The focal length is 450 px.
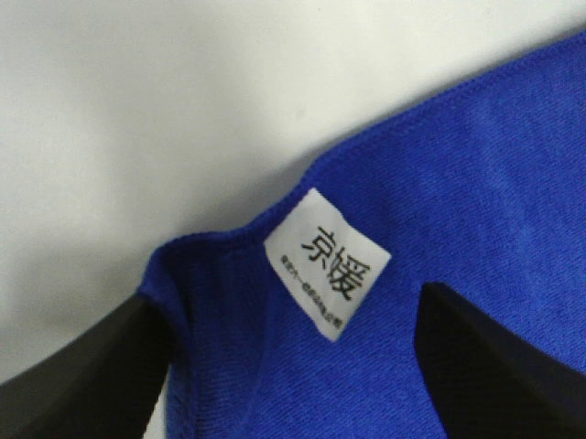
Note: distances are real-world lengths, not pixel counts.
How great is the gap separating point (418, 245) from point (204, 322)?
6.8cm

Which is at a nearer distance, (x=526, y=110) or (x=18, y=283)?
(x=18, y=283)

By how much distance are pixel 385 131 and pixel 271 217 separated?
43mm

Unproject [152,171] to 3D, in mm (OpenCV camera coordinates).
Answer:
(-36, -7, 116)

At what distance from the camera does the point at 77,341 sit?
0.088 metres

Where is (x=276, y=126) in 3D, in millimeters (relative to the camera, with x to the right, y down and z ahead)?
(-4, -20, 124)

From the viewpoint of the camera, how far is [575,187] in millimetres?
150

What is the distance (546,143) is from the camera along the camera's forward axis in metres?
0.148

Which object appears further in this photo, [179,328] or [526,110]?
[526,110]

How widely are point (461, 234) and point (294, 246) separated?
5.5 centimetres

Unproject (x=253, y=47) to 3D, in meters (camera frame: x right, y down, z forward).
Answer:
(-0.010, -0.041, 0.121)

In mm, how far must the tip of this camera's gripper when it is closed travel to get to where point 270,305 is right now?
10

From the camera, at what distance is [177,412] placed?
12.3cm

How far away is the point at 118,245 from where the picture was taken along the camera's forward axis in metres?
0.116

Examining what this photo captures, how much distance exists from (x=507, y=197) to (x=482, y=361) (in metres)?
0.074

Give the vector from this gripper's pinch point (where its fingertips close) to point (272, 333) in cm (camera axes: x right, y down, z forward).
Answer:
(-0.5, 0.6, 0.8)

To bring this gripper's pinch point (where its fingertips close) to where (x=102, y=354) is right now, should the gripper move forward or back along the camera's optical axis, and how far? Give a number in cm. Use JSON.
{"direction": "back", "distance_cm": 3.7}

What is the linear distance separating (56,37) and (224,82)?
1.59 inches

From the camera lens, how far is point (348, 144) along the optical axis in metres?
0.131

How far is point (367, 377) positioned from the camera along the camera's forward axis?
13.8 cm

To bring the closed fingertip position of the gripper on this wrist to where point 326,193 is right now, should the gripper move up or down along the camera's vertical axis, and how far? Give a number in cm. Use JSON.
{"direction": "up", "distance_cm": 3.4}

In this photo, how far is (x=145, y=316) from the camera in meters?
0.102

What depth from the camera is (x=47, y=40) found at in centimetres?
10.7
